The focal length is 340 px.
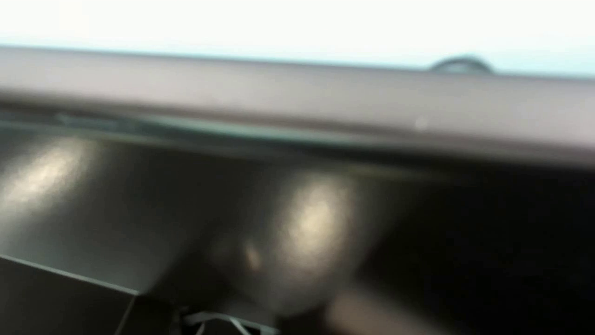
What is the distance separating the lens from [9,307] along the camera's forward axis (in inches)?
15.36

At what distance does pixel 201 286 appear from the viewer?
0.073 metres

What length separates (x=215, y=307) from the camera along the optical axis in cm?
7.7

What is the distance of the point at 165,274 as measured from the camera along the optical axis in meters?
0.073

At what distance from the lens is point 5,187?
6.7 centimetres

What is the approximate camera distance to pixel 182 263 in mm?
69

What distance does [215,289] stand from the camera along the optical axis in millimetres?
72

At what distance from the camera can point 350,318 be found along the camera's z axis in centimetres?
6.7
